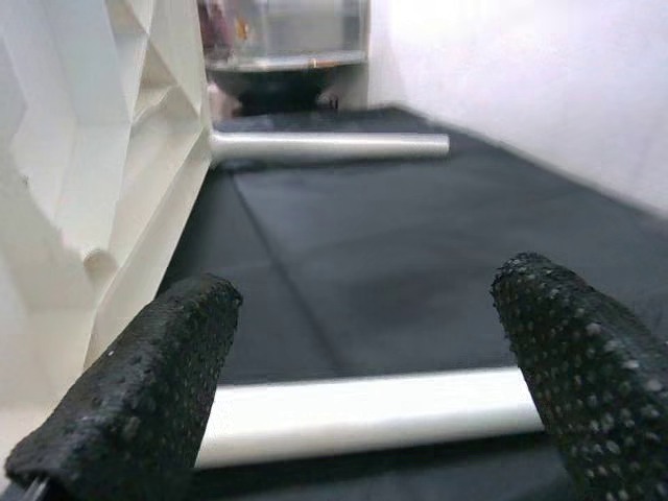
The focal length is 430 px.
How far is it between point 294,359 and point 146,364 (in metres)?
0.256

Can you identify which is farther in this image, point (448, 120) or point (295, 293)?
point (448, 120)

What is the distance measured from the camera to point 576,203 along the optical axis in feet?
1.790

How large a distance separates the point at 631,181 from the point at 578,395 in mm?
674

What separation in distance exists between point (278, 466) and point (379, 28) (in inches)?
41.28

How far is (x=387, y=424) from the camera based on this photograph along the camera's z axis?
9.13 inches

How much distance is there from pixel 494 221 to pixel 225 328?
1.528 feet

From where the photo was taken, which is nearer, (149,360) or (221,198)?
(149,360)

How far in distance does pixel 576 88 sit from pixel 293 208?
479 mm

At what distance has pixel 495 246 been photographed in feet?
1.476

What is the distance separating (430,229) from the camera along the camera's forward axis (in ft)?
1.598

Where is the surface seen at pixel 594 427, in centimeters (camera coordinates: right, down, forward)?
(4.0, 2.8, 6.5)

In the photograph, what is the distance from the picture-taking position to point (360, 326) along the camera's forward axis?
34.0cm

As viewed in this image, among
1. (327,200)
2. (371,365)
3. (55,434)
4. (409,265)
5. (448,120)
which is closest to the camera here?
(55,434)

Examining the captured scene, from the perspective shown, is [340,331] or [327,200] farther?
[327,200]

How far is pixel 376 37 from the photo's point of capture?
3.457 feet

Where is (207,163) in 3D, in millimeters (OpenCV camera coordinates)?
(-185, -123, 602)

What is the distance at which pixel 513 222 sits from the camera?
1.639ft

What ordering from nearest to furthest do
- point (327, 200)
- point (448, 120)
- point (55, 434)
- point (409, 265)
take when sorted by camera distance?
1. point (55, 434)
2. point (409, 265)
3. point (327, 200)
4. point (448, 120)

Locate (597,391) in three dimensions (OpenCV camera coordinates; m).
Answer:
(0.040, 0.022, 0.065)

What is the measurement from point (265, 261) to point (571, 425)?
14.84 inches

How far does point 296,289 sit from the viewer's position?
38.6 cm

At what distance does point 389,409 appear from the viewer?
236 mm
